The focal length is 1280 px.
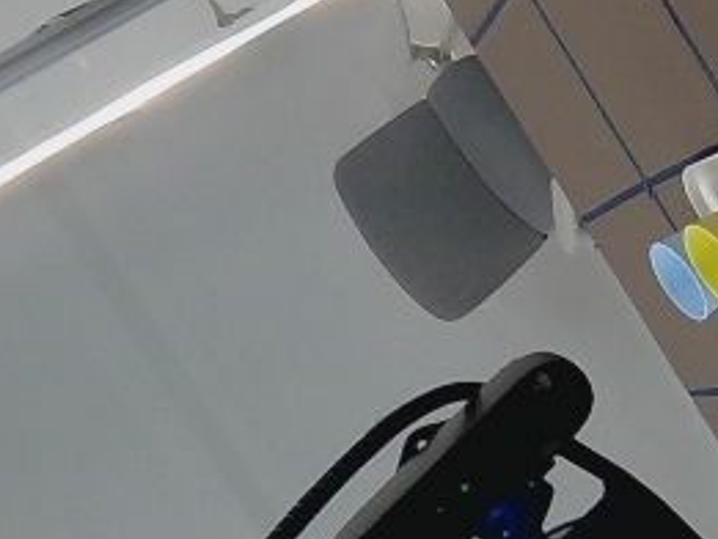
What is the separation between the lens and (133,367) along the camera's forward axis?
2.547 meters

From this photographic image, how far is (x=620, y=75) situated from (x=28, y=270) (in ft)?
5.368

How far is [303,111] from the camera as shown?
2603 millimetres

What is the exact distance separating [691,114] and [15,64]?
29.44 inches

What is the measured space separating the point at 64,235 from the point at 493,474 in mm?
2284

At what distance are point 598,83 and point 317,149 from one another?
1.426 m

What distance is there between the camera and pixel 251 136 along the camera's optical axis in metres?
2.590

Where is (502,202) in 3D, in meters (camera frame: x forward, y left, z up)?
(2.389, -0.267, 0.126)

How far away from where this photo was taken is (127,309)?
2550 mm

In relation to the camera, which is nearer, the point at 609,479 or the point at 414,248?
the point at 609,479

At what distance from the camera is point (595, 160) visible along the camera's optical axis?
1.322 m

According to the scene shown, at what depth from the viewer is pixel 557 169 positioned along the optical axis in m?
1.445

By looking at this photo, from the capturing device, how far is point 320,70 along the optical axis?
8.559 feet

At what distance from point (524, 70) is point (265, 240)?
1.281 metres

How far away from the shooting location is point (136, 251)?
100.66 inches

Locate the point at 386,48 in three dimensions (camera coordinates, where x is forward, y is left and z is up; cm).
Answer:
(262.4, -5.7, 44.7)

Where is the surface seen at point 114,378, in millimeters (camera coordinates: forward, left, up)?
(2542, 476, -214)

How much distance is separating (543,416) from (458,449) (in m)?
0.025

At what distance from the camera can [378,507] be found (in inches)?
14.14
